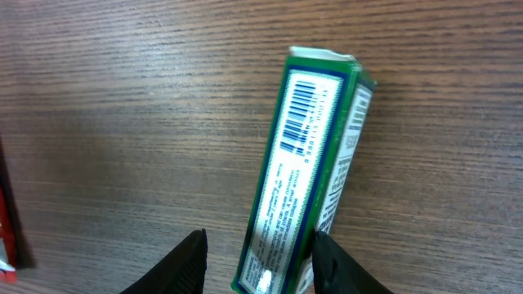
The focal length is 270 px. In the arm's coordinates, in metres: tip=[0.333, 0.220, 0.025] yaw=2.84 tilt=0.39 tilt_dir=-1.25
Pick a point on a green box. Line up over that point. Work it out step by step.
Green box: at (328, 82)
Going straight down, the gripper lands at: (258, 243)
Gap right in the picture: about 0.023 m
Gap up in the picture: about 0.055 m
Picture right, in the arm's axes = (cos(yaw), sin(yaw)) = (cos(2.84), sin(2.84)) = (-0.955, 0.297)
Picture up, in the arm's axes = (-sin(yaw), cos(yaw)) = (-0.297, -0.955)
Move = gap right * picture right + gap up * picture up = 0.023 * (-0.955, 0.297) + 0.055 * (-0.297, -0.955) = (-0.038, -0.046) m
New position = tip + move = (0.333, 0.220) + (-0.038, -0.046) = (0.295, 0.174) m
Distance to move = sqrt((-0.038)^2 + (-0.046)^2) = 0.060 m
Lined up before moving (within 0.02 m)? 0.060 >= 0.02, so no
